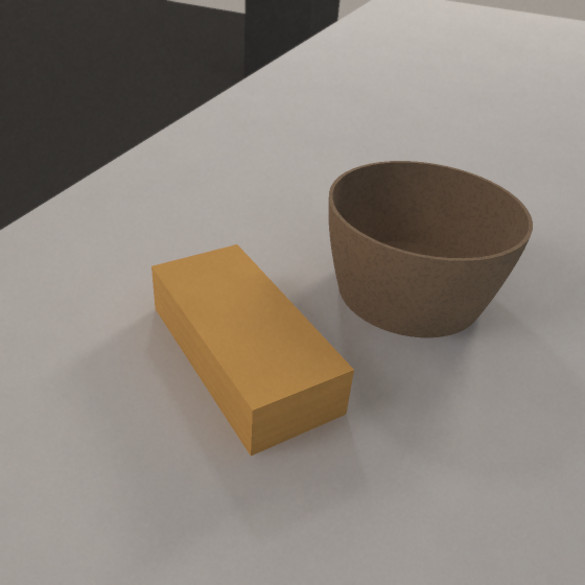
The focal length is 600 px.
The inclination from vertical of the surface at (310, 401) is 0 degrees.
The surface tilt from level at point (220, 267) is 0 degrees.
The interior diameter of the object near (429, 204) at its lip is 10 cm.
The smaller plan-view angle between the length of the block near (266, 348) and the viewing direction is 34 degrees.
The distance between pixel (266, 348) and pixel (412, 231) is 15 cm.
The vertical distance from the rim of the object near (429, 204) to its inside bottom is 5 cm.
